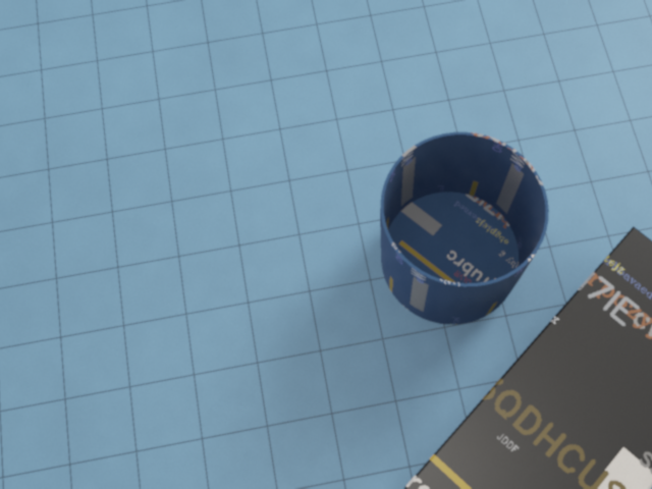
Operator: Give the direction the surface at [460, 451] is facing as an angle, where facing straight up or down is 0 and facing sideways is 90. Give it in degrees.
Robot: 0
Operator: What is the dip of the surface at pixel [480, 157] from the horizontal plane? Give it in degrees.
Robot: 89
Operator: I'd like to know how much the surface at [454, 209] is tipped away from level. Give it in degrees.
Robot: 0
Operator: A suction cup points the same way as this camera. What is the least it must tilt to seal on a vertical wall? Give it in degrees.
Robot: 69
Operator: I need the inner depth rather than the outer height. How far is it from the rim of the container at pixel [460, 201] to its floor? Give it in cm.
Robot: 4.6
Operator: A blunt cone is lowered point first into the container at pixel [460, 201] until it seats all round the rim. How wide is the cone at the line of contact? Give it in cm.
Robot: 5.5
